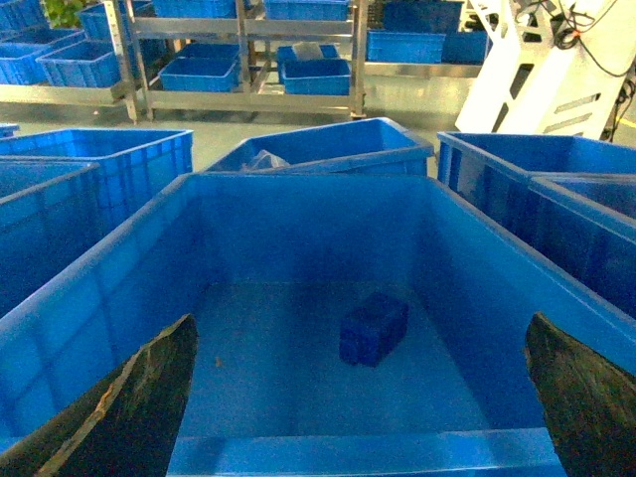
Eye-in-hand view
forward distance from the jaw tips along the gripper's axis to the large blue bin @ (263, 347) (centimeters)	25.3
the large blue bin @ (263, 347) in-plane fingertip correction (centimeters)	left: 7.7 and down: 25.4
